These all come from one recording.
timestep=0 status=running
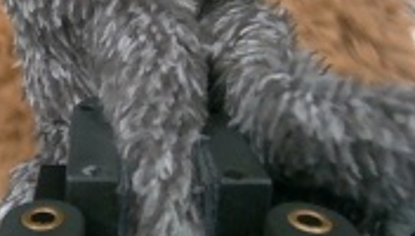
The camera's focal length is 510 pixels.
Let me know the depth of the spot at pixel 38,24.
9.9cm

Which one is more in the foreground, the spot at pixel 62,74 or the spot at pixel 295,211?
the spot at pixel 295,211

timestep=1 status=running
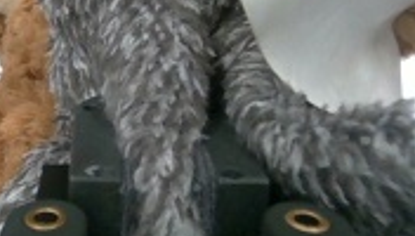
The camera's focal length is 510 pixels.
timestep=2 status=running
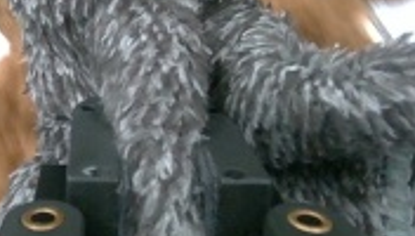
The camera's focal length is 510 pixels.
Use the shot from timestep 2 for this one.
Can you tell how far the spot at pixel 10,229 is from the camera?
6.5cm

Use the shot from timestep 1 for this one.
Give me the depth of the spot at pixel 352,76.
10.6cm

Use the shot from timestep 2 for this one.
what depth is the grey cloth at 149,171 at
7.9cm

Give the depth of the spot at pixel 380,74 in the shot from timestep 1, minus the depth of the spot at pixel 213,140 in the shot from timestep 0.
2.5cm

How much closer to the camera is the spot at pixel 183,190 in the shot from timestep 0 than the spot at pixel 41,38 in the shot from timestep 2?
2.7cm

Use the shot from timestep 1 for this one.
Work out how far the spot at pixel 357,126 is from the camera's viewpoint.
8.6cm

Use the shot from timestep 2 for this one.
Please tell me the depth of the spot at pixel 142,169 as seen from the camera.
8.0cm

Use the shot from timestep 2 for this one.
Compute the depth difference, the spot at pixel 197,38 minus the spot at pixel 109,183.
2.1cm

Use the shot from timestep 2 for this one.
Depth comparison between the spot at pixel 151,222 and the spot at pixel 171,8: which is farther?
the spot at pixel 171,8

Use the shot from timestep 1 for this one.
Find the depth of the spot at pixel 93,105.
9.2cm

